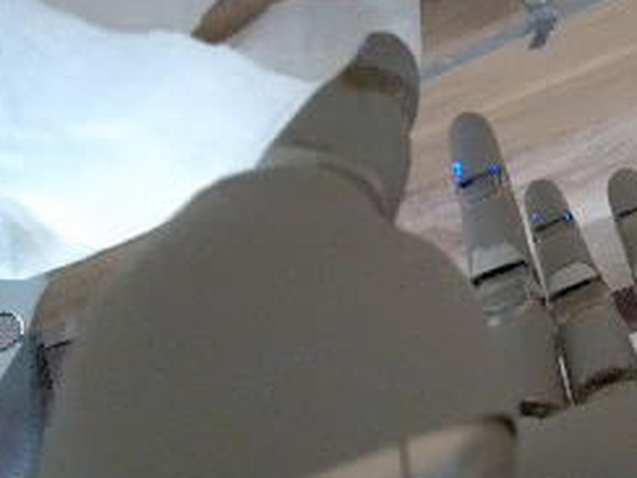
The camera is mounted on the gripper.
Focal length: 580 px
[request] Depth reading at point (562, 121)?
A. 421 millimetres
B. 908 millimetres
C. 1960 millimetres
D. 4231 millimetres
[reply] A. 421 millimetres
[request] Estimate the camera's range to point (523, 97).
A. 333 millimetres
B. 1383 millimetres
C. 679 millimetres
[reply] A. 333 millimetres
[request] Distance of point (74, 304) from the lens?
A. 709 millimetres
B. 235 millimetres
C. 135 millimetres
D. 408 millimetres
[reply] A. 709 millimetres
